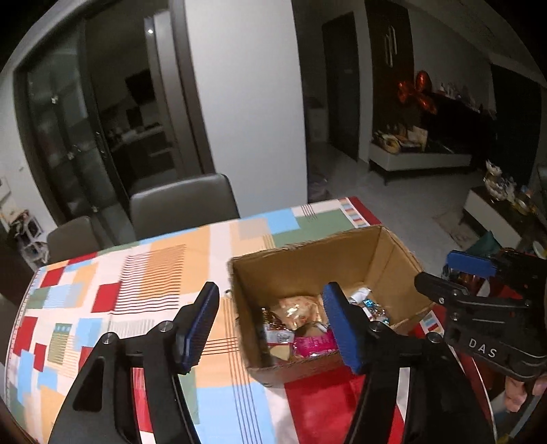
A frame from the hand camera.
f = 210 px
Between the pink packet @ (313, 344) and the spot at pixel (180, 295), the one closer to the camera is the pink packet @ (313, 344).
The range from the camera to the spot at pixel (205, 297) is 4 inches.
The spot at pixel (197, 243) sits 21 inches from the camera.
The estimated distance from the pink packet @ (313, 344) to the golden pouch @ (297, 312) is 2 inches.
